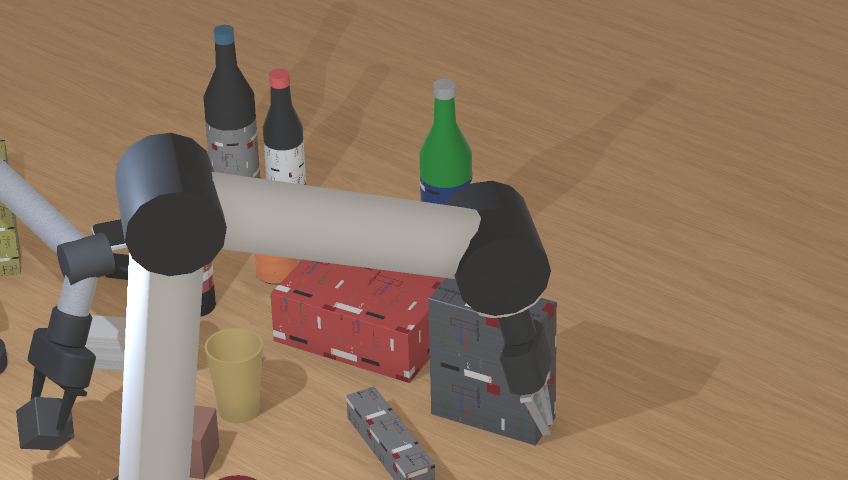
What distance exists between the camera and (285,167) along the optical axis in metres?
3.78

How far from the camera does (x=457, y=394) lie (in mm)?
3387

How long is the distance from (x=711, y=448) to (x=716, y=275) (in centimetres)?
39.3

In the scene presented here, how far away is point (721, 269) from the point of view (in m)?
3.69

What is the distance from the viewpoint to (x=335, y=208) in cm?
280.1

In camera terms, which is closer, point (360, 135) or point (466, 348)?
point (466, 348)

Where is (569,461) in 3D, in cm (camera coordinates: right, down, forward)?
(19.3, 29.4, 334.4)

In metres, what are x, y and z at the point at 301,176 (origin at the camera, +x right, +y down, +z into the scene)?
(-0.185, -0.096, 3.807)

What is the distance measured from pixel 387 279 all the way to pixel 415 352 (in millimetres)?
126

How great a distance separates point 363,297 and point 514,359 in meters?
0.59

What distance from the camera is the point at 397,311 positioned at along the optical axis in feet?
11.42

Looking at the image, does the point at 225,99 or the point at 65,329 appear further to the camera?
the point at 225,99

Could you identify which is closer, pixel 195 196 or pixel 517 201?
pixel 195 196

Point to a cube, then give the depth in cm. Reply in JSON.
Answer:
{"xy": [42, 424], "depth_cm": 319.8}

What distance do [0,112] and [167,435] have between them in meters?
1.34

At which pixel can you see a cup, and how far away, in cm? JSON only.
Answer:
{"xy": [235, 372], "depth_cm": 336.1}

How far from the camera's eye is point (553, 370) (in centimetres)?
336.1

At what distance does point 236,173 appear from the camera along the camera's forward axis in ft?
12.44

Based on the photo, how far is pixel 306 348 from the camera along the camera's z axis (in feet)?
11.64
